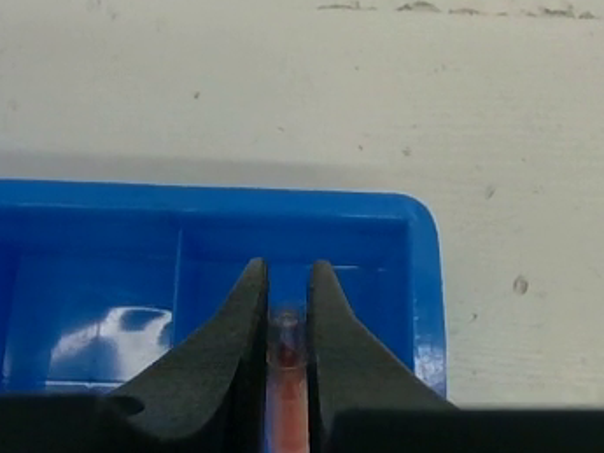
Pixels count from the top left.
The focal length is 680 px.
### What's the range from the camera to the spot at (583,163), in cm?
Approximately 32.8 cm.

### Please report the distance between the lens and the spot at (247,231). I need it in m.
It's about 0.254 m away.

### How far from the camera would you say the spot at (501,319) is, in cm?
It's about 30.9 cm away.

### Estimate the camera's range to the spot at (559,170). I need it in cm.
Its depth is about 32.7 cm.

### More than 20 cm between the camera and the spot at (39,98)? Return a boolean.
true

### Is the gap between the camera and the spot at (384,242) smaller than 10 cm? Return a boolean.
false

